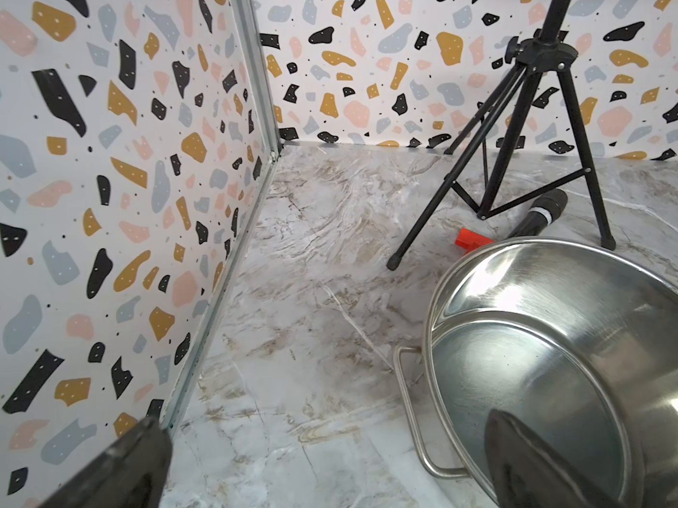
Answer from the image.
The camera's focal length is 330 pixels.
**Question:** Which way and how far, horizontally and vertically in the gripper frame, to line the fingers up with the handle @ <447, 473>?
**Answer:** Right 0.089 m; down 0.162 m.

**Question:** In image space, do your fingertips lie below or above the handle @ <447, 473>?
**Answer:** Above.

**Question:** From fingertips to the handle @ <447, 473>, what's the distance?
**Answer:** Approximately 0.203 m.

